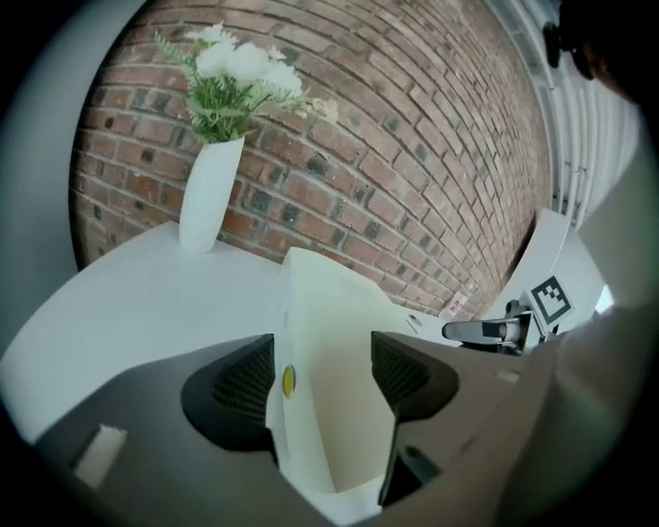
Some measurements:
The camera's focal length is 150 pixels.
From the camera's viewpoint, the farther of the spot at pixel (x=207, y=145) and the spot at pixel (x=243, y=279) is the spot at pixel (x=243, y=279).
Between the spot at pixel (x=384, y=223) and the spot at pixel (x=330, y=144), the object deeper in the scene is the spot at pixel (x=384, y=223).
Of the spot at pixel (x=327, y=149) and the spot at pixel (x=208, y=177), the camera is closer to the spot at pixel (x=208, y=177).
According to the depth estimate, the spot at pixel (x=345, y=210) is 338 millimetres from the camera.
